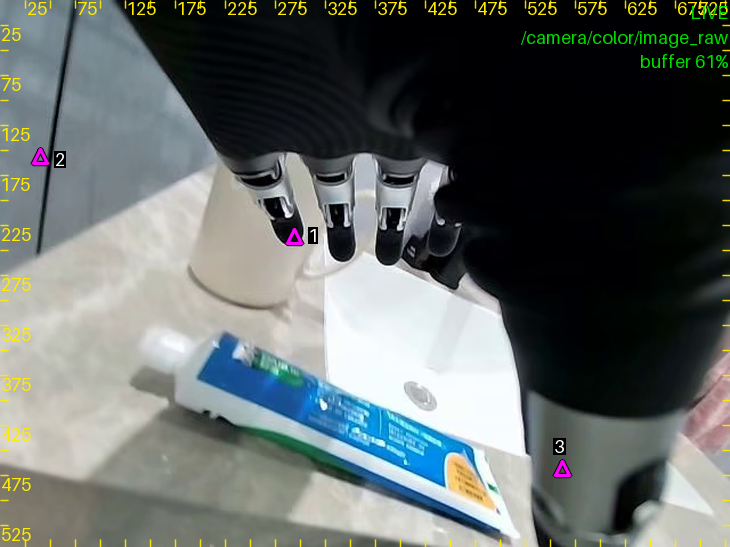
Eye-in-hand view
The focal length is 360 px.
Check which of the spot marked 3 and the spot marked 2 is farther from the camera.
the spot marked 2
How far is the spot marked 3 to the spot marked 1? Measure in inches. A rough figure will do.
6 inches
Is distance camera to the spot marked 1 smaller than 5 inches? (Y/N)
N
